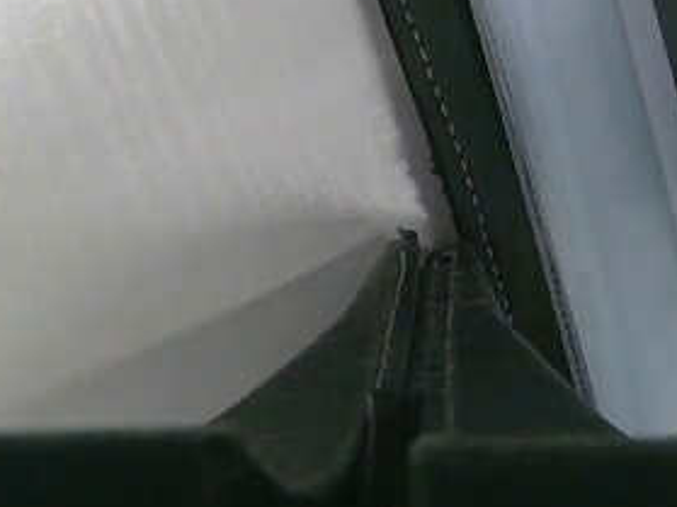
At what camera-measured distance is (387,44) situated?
0.144 metres

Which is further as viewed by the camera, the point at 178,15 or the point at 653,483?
the point at 178,15

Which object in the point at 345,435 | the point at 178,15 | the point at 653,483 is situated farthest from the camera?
the point at 178,15

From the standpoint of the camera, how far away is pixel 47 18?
133mm

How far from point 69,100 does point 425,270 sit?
5.5 cm

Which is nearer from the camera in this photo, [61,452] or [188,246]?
[61,452]

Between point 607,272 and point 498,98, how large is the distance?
33 mm

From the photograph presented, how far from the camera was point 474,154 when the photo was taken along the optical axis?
0.476ft

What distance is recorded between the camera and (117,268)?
0.469 ft

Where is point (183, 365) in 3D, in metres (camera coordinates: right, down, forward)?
(-0.022, 0.016, 0.148)

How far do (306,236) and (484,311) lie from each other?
44mm

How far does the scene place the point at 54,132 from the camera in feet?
0.449

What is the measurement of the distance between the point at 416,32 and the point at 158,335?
0.192 feet

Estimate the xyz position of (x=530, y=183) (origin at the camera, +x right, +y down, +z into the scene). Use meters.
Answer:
(0.030, -0.011, 0.146)

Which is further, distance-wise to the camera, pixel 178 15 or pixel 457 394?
pixel 178 15

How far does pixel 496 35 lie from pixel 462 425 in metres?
0.076

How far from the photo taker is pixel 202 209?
144 mm

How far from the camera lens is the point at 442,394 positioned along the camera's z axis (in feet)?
0.288

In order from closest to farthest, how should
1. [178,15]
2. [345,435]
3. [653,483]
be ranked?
[653,483]
[345,435]
[178,15]

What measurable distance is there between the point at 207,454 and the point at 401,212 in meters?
0.112

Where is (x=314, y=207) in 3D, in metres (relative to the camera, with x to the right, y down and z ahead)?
(-0.003, -0.007, 0.147)

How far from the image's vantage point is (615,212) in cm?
14.6

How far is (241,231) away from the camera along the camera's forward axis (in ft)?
0.477
